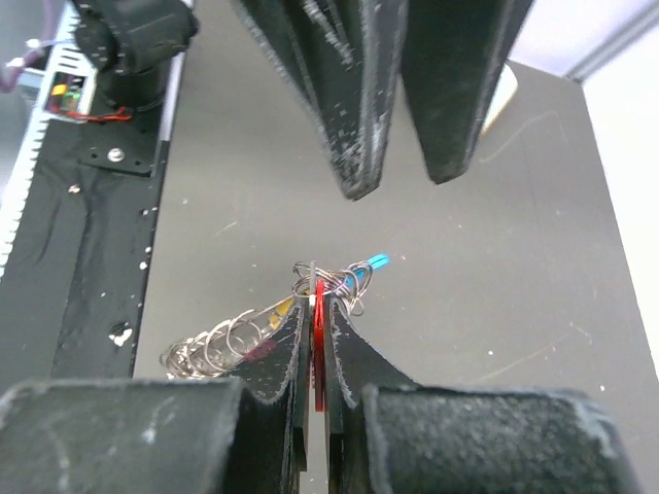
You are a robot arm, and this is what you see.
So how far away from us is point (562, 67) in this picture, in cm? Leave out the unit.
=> 78.6
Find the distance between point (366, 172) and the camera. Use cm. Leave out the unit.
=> 11.5
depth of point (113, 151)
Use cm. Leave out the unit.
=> 40.9
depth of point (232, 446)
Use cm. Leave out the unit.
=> 3.1
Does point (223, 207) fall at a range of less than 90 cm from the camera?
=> yes
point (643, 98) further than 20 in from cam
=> yes
